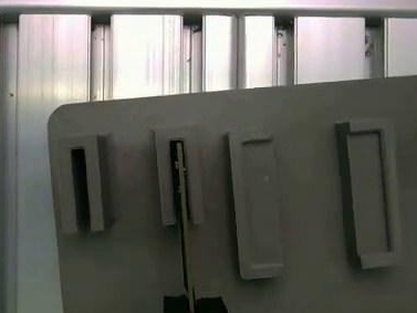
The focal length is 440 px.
The camera's distance to the small grey upright post at x=166, y=152 comes out to 16.7 cm.
The camera's distance to the spot at x=325, y=206 comes out to 18.6 cm.
The camera's distance to the spot at x=254, y=149 comes out to 17.6 cm.
The camera's distance to the spot at x=398, y=159 comes out to 18.9 cm.
The camera's distance to the spot at x=362, y=51 comes out to 19.6 cm.
